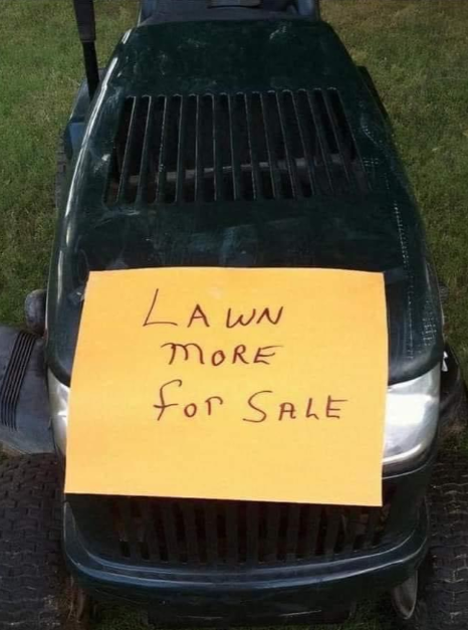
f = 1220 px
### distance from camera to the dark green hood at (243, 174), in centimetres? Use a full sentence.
The z-distance from the camera to the dark green hood at (243, 174) is 158.6 centimetres.

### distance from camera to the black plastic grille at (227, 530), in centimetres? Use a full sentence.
The z-distance from the camera to the black plastic grille at (227, 530) is 143.4 centimetres.

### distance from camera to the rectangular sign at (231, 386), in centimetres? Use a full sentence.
The z-distance from the camera to the rectangular sign at (231, 386) is 135.5 centimetres.

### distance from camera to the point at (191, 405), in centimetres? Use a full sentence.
The z-distance from the camera to the point at (191, 405) is 135.4 centimetres.

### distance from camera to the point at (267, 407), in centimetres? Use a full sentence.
The z-distance from the camera to the point at (267, 407) is 135.0 centimetres.

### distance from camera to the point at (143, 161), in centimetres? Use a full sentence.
The z-distance from the camera to the point at (143, 161) is 160.3 centimetres.

